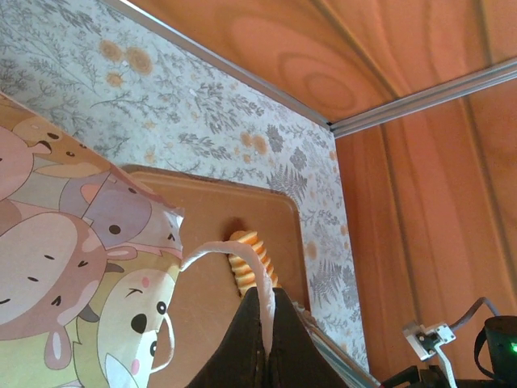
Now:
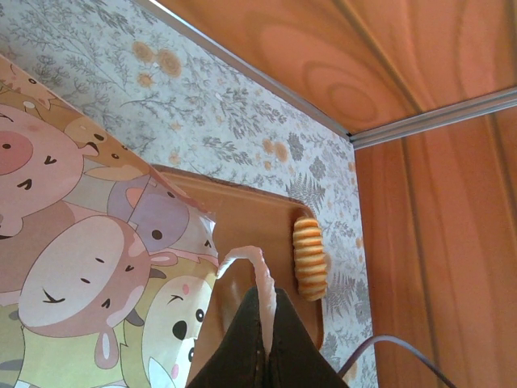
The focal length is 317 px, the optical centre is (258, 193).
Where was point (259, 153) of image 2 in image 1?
[238, 147]
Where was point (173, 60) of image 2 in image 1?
[143, 57]
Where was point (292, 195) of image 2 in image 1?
[274, 187]
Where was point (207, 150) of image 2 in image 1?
[183, 147]
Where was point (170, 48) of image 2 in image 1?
[139, 46]
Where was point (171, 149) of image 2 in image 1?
[146, 148]
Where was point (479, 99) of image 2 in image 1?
[453, 82]
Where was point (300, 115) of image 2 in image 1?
[277, 106]
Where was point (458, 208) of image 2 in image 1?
[437, 190]
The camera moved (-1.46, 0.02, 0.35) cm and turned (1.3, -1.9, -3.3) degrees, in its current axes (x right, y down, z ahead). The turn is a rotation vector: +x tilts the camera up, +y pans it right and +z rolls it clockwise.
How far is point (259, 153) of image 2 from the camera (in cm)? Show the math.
Same point in image 1: (238, 147)
Lens distortion: small
Without the rotation = (238, 147) rotated by (-1.3, 1.9, 3.3) degrees = (251, 154)
Disparity in x = 251 - 259 = -8 px, too small to triangulate
Depth: about 55.4 cm
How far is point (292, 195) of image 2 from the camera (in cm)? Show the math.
Same point in image 1: (274, 187)
Lens distortion: small
Without the rotation = (274, 187) rotated by (-1.3, 1.9, 3.3) degrees = (285, 195)
Disparity in x = 285 - 292 = -7 px, too small to triangulate
Depth: about 61.2 cm
